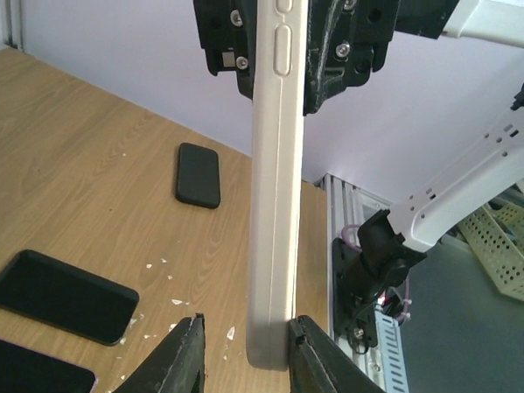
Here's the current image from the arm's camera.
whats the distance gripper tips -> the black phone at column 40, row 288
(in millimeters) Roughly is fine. 358 millimeters
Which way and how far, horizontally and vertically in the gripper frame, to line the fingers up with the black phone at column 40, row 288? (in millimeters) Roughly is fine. left by 222 millimeters and down by 162 millimeters
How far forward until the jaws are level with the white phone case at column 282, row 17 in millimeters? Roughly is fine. 20 millimeters
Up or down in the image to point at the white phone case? up
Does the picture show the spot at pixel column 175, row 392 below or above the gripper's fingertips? below
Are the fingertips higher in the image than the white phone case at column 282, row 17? no
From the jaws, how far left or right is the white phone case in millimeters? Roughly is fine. right by 8 millimeters
